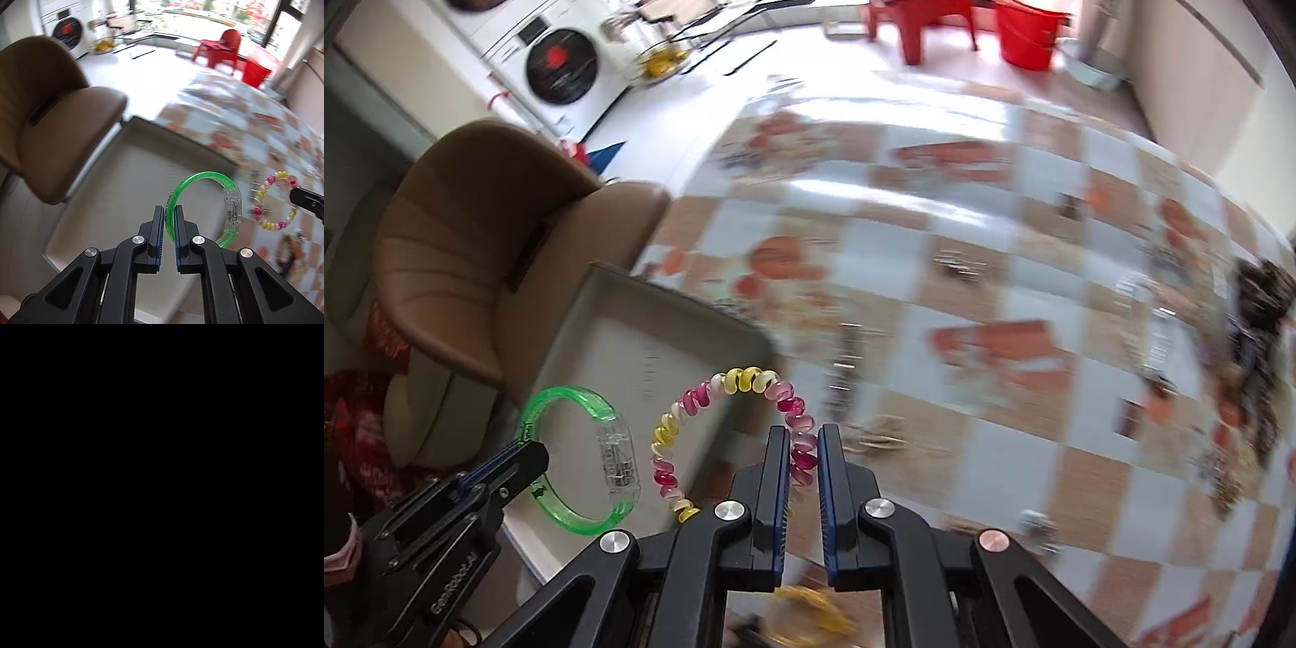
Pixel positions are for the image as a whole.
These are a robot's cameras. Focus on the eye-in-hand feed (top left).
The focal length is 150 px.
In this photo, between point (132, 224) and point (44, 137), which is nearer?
point (132, 224)

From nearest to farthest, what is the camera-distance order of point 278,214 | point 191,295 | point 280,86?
1. point 191,295
2. point 278,214
3. point 280,86

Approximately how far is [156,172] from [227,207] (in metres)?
0.13

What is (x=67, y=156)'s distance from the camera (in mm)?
389

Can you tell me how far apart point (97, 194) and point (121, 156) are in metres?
0.07

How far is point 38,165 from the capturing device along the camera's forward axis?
37.6 cm

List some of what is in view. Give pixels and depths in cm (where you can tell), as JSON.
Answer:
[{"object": "green bangle", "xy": [202, 207]}, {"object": "shallow beige tray", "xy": [117, 189], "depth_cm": 21.7}, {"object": "brown chair", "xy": [30, 115]}]

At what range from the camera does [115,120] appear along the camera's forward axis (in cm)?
49.2

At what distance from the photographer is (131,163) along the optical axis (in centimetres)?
23.7

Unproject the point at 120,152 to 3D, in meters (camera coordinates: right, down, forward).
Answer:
(-0.068, -0.016, 0.246)

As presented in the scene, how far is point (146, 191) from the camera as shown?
0.21 metres

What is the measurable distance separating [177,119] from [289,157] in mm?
260

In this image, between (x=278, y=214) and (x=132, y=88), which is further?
(x=132, y=88)

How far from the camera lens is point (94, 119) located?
17.69 inches

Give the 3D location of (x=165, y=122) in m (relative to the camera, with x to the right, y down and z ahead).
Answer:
(0.006, -0.073, 0.279)

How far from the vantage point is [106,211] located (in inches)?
7.94

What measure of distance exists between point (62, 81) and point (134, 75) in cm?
92.5

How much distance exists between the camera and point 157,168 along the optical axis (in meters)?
0.23
